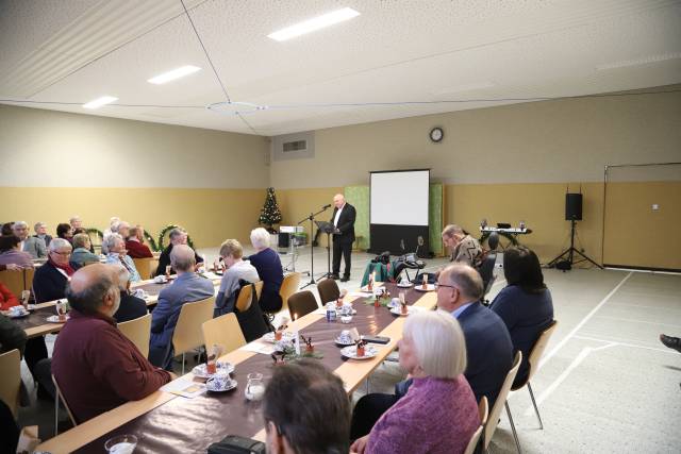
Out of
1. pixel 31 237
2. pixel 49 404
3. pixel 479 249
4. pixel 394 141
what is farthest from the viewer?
pixel 394 141

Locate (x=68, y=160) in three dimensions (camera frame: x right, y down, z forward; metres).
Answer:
(-6.67, -1.64, 10.44)

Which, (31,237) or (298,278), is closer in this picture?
(298,278)

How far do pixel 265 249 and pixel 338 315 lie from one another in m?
1.61

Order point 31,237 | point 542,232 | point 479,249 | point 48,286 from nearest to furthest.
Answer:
point 48,286
point 479,249
point 31,237
point 542,232

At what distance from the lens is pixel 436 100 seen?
31.1ft

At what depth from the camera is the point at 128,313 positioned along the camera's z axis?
3.26 meters

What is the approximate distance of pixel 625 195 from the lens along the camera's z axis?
8938 mm

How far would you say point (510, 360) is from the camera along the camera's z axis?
7.02 feet

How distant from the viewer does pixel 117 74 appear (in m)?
7.14

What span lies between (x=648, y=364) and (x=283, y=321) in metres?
3.63

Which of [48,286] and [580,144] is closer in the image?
[48,286]

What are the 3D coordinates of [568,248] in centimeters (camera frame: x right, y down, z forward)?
(516, 48, 961)

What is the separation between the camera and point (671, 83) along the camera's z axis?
820cm

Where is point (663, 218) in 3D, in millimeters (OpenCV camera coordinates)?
(6518, -172, 8586)

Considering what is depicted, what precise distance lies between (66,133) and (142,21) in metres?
6.88

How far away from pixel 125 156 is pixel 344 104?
6.13 meters

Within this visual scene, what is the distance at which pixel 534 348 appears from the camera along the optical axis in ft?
8.82

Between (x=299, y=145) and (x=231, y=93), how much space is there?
18.5 feet

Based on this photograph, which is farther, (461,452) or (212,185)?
(212,185)

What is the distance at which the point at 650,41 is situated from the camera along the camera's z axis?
5.92 m

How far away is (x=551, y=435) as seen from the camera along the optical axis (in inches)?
116

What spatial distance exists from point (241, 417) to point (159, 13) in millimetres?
4645
